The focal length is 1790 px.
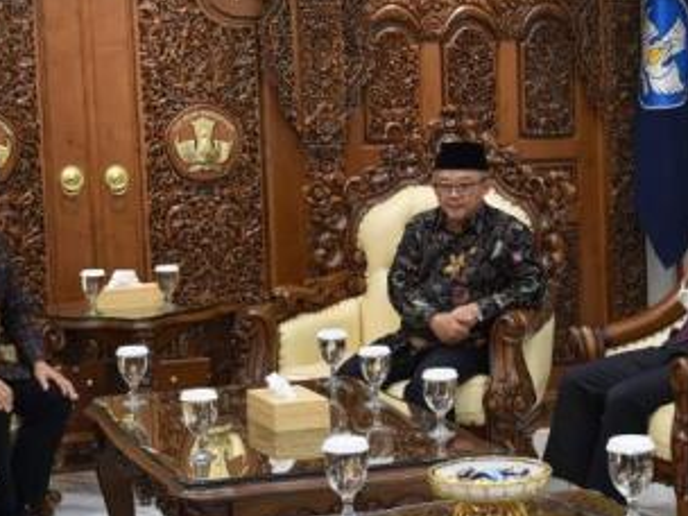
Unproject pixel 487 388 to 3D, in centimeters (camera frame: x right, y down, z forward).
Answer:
(40, 37, 504)

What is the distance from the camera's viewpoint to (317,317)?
18.2 feet

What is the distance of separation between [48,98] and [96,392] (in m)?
1.00

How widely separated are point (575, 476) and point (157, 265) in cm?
185

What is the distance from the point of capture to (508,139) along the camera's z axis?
6.54 m

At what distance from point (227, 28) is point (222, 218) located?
2.17 ft

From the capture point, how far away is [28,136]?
6098mm

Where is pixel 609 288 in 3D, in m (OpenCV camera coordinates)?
(0.99, 0.11, 6.63)

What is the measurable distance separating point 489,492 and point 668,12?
354 cm

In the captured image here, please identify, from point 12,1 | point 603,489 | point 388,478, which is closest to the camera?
point 388,478

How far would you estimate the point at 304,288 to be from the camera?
18.3 ft

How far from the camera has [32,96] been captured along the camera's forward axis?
6.09 m

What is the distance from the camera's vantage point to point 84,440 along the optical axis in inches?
242

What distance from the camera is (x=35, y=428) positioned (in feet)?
17.2

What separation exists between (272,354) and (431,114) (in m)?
1.41

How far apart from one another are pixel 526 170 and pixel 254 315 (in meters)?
0.99

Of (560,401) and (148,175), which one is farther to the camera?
(148,175)

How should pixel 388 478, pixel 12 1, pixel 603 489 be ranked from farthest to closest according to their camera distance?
pixel 12 1
pixel 603 489
pixel 388 478

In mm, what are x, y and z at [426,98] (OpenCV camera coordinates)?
(298, -576, 6457)

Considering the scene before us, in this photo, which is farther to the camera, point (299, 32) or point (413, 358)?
point (299, 32)

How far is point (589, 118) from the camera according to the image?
6.59m

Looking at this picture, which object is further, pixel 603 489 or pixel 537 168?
pixel 537 168

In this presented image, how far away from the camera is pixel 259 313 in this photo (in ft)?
17.7
